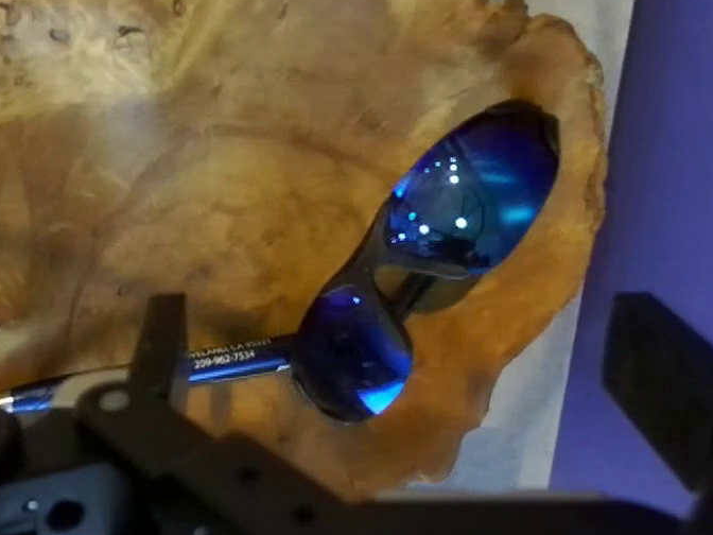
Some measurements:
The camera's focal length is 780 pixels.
In this picture, how far from the camera is the wooden plate @ <205, 200>? Use a full sentence.
Relative to the camera, the wooden plate @ <205, 200> sits at a depth of 267 mm.
closer to camera: the spot at pixel <660, 451> or the spot at pixel <148, 264>? Use a full sentence.
Of the two, the spot at pixel <660, 451> and the spot at pixel <148, 264>, the one nearest the camera is the spot at pixel <660, 451>.
How far is the spot at pixel <92, 6> from me, looking through this camera? Use a full sentence.
The camera sees the spot at pixel <92, 6> at a depth of 198 mm.
Check whether the distance from the camera to the spot at pixel <305, 206> exceeds 200 mm.
yep
The wooden plate @ <205, 200> and the spot at pixel <148, 264>: distance? Use a full sentence.
distance from the wooden plate @ <205, 200> to the spot at pixel <148, 264> is roughly 30 mm
Which has the larger distance to the camera, the spot at pixel <515, 67> or the spot at pixel <624, 393>? Use a full sentence.
Checking the spot at pixel <515, 67> against the spot at pixel <624, 393>, the farther from the camera turns out to be the spot at pixel <515, 67>.
Work out how far the spot at pixel <114, 140> is from the spot at pixel <515, 67>. Use a full sentence.
The 3D distance between the spot at pixel <114, 140> and the spot at pixel <515, 67> comes to 129 mm.
How distant is the spot at pixel <624, 393> from the spot at pixel <660, 451>? Use a full sentence.
In the real scene, the spot at pixel <660, 451> and the spot at pixel <624, 393> are separated by 16 mm, point to point.
